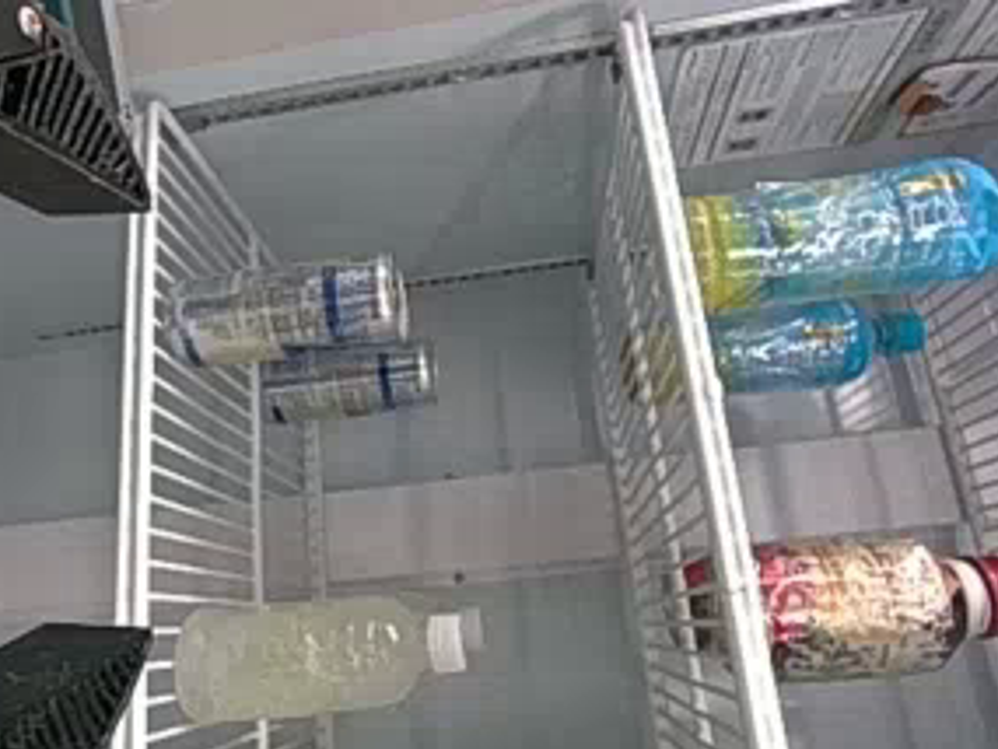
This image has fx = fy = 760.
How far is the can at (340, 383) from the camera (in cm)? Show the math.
Actual span ≈ 12.9 cm
Endpoints: (263, 389), (434, 376)
Apparent span = √((434 - 263)² + (389 - 376)²) = 171 px
Distance = focal length × actual span / apparent span = 760 × 12.9 / 171 = 57.3 cm
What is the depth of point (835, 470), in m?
0.65
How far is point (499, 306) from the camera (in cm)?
75.3
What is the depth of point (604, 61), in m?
0.46
